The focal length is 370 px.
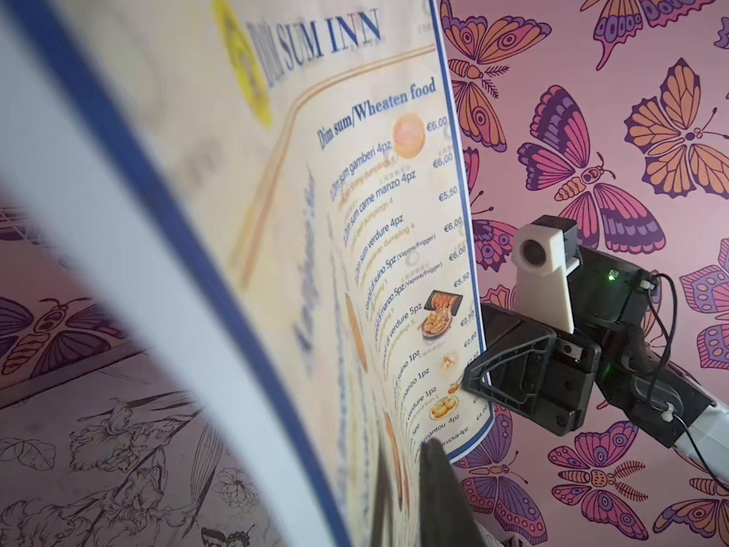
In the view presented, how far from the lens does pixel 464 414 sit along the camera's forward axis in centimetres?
25.8

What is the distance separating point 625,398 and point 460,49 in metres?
0.602

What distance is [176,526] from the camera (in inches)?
18.33

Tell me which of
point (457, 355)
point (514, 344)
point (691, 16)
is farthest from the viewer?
point (691, 16)

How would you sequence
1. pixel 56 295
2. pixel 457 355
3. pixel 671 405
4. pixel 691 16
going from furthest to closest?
pixel 691 16
pixel 56 295
pixel 671 405
pixel 457 355

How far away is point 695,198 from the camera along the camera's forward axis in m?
0.554

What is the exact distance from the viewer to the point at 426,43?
0.516 ft

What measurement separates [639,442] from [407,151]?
74.7 centimetres

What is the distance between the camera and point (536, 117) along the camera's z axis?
2.049 ft

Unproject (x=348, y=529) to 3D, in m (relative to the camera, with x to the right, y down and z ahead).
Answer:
(-0.002, 0.042, 0.069)

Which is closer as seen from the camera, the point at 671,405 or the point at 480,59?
the point at 671,405

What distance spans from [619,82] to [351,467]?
2.424 ft

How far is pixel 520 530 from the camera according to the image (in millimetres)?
739

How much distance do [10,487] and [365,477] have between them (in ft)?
1.654

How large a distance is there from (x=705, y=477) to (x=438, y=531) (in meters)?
0.840

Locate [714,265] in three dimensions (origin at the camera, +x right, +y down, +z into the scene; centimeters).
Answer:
(58.2, -1.2, 55.6)

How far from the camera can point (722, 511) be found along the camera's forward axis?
603mm

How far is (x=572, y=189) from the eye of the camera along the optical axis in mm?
620

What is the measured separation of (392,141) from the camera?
0.524 feet

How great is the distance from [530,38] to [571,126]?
16.6 centimetres

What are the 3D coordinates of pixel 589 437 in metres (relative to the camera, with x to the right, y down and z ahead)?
(0.419, 0.284, 0.665)

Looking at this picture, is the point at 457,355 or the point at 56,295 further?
the point at 56,295

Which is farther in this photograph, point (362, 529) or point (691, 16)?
point (691, 16)
